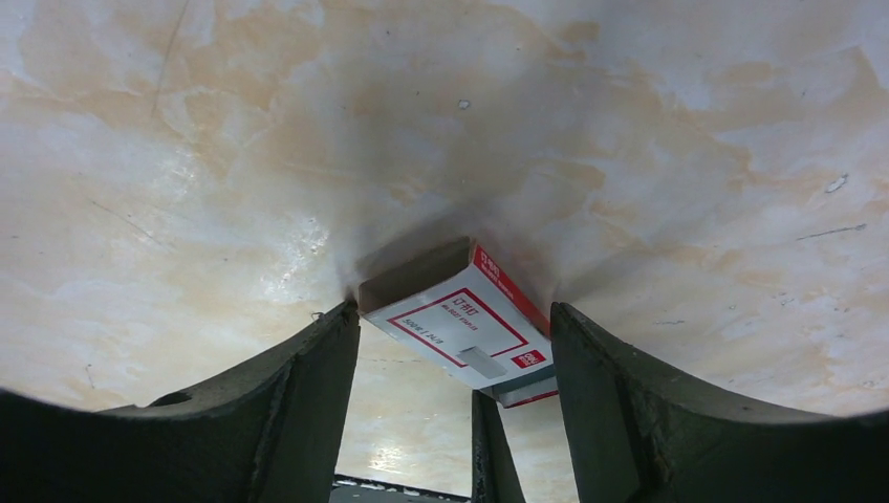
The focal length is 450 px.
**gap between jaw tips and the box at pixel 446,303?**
21mm

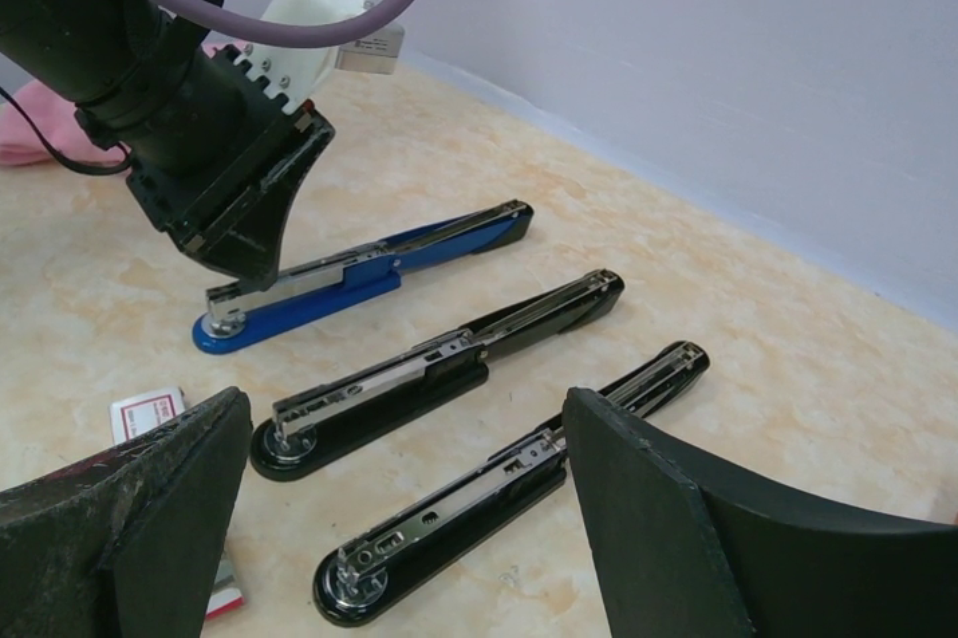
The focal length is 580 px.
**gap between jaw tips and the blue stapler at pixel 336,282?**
273mm

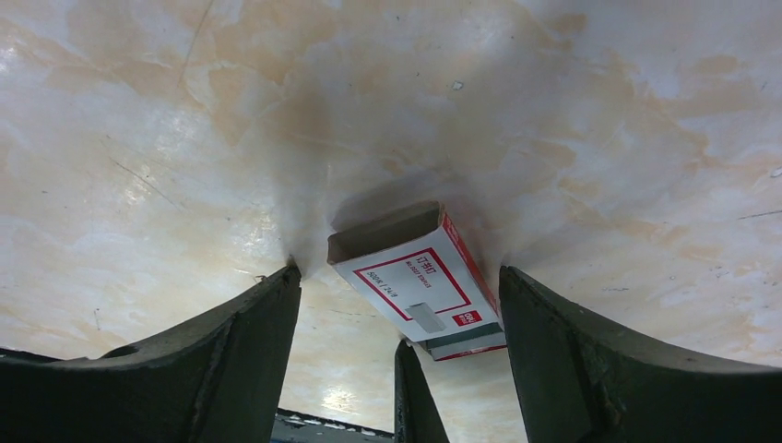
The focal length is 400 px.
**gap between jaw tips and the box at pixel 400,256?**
30mm

